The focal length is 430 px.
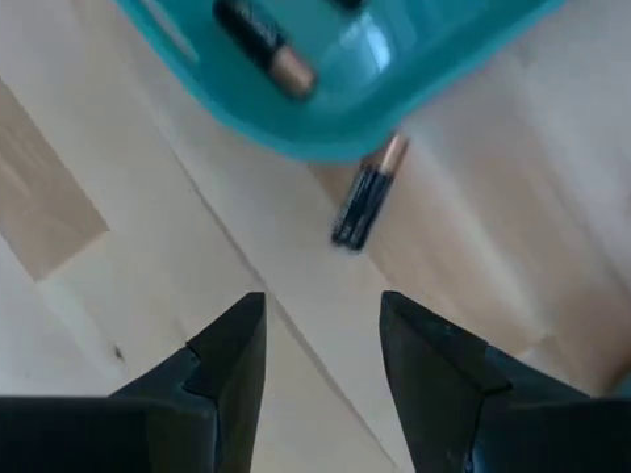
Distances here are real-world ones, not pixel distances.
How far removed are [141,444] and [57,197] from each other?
0.184 metres

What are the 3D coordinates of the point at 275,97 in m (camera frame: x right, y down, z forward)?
(-0.016, -0.054, 0.167)

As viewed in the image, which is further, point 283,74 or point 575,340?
point 575,340

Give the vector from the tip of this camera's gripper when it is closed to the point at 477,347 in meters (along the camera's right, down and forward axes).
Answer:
(0.027, 0.000, -0.031)

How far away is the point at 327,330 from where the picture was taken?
18.8 cm

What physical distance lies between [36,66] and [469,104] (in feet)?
0.607

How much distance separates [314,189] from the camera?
18.1 cm

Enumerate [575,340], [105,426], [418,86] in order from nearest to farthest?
1. [105,426]
2. [418,86]
3. [575,340]

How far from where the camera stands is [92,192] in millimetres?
183

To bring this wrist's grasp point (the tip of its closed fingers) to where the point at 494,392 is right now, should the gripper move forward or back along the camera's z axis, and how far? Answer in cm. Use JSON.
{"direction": "back", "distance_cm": 4.7}

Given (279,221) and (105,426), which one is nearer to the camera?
(105,426)

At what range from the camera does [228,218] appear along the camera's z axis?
0.601ft

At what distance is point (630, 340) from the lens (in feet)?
0.607

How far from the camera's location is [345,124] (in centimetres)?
16.6

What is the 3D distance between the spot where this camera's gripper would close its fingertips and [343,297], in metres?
0.078

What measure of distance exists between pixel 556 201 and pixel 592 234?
2.0 cm

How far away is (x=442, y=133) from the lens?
0.178 metres

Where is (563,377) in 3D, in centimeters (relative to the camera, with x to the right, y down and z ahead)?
(10.4, 6.0, 18.7)

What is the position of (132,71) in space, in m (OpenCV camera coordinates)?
(-0.079, -0.071, 0.177)

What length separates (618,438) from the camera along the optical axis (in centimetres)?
4.2

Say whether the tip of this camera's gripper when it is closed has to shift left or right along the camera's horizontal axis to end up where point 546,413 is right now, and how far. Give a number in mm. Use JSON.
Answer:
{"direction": "right", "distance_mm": 25}

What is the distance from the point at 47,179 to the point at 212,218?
78mm

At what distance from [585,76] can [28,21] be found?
0.231m

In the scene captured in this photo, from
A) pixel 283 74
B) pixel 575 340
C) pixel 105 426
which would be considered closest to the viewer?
pixel 105 426

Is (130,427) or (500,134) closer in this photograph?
(130,427)

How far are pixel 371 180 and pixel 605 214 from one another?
0.095 metres

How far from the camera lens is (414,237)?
183 millimetres
